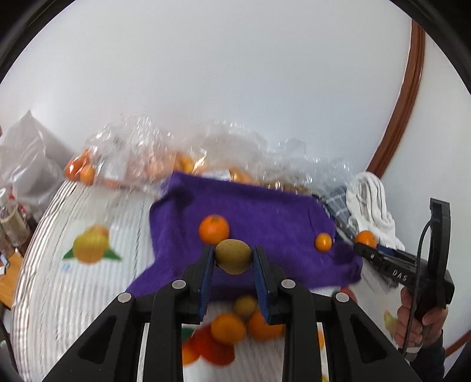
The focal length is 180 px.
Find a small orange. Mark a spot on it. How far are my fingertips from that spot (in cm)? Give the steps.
Where the fingertips would meet: pixel (232, 250), depth ≈ 13.1 cm
Small orange: pixel (213, 230), depth ≈ 23.4 cm
Ahead = object depth - fingertip depth = 23.4 - 13.1 = 10.3 cm
Right of the fingertips ≈ -2.5 cm
Down from the fingertips ≈ 0.0 cm
Total distance = sqrt(ahead^2 + right^2 + down^2) = sqrt(10.3^2 + (-2.5)^2 + 0.0^2) = 10.6 cm
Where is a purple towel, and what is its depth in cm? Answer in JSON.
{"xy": [283, 222], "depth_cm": 35.1}
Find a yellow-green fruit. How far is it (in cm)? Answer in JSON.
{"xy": [232, 255], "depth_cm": 10.9}
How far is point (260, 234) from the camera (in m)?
0.299
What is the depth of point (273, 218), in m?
0.349
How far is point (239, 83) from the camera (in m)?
0.333
